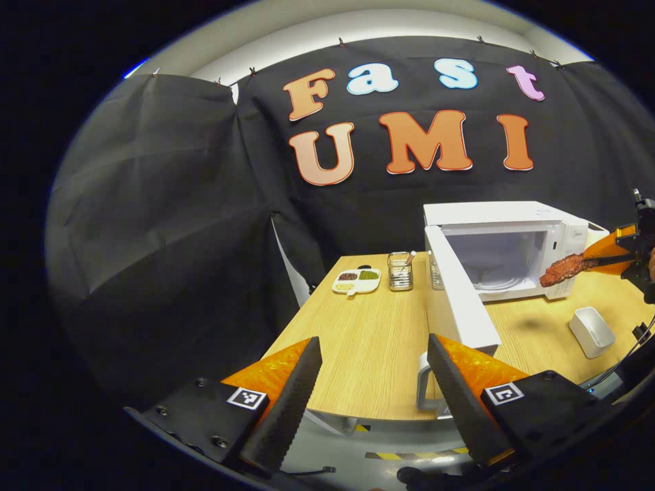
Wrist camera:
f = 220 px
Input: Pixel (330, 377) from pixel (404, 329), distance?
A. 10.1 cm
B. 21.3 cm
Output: B
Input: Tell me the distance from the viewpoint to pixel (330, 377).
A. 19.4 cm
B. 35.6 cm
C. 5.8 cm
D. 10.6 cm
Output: B
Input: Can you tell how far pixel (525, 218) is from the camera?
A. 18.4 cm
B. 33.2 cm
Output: B
